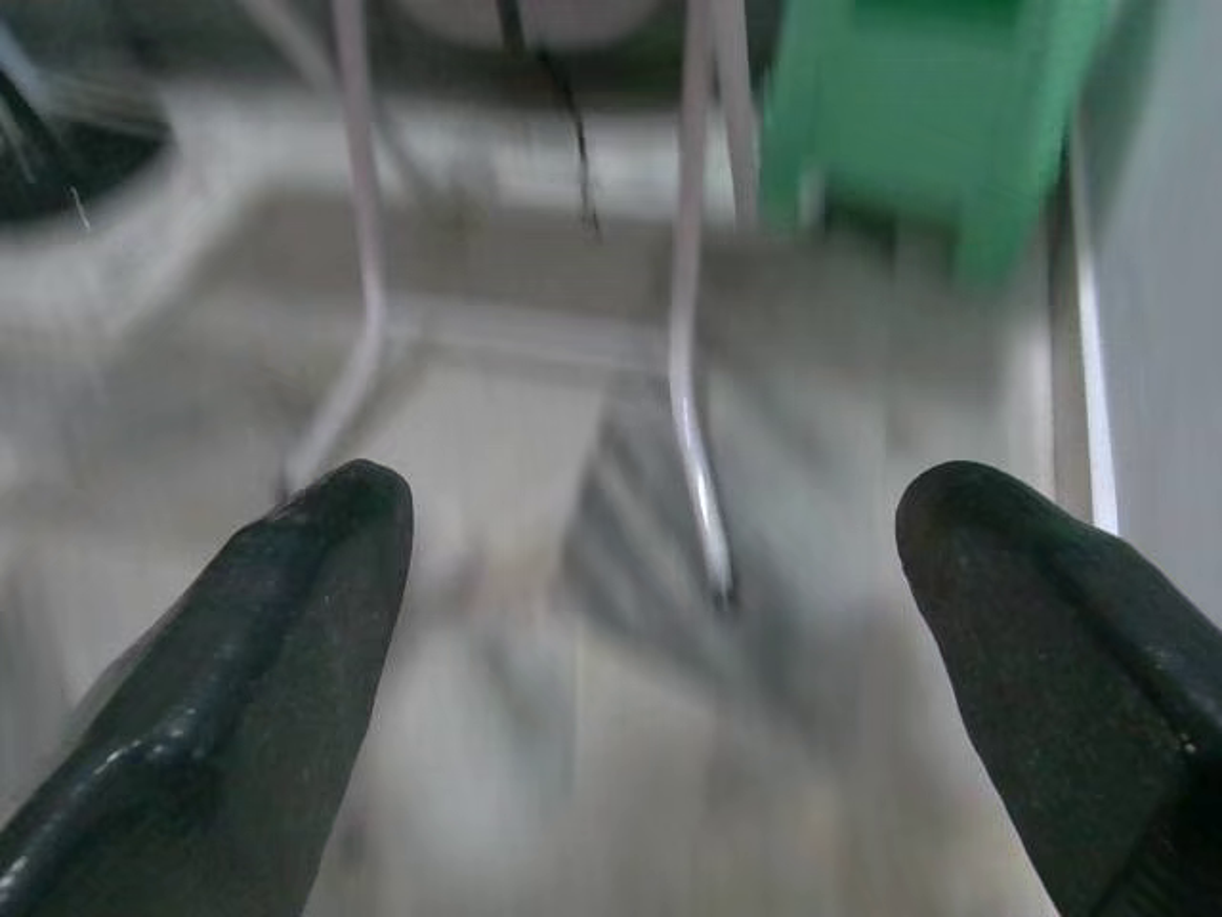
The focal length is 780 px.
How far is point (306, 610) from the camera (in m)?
0.067
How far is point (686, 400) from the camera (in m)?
0.787
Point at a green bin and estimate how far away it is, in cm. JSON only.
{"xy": [915, 117], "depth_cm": 84.2}
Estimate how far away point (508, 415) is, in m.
0.925
